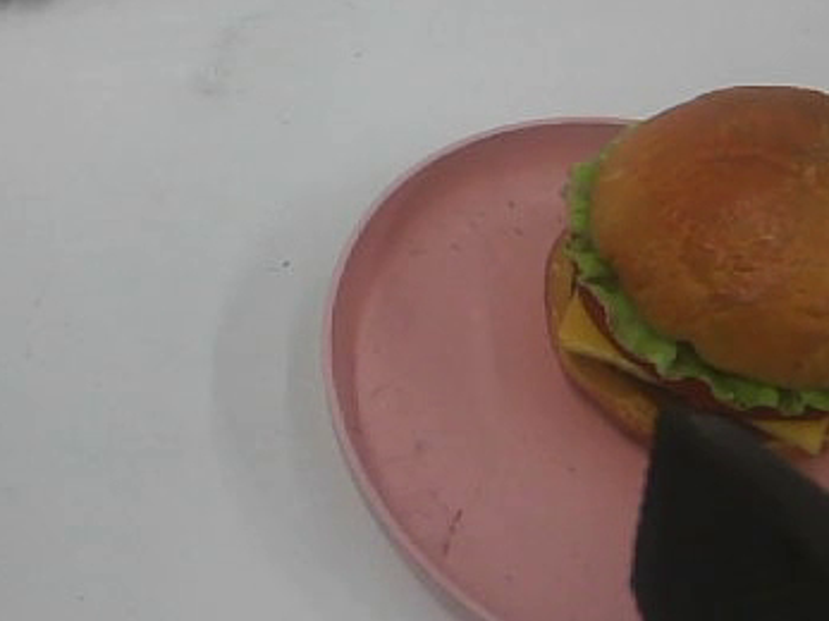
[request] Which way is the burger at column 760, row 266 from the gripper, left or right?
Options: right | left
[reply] right
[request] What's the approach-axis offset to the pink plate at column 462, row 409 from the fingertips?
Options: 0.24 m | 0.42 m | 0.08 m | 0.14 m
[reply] 0.24 m
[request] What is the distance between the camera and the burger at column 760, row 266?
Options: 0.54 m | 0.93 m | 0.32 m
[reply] 0.32 m
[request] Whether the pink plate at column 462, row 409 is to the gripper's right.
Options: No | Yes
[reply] Yes
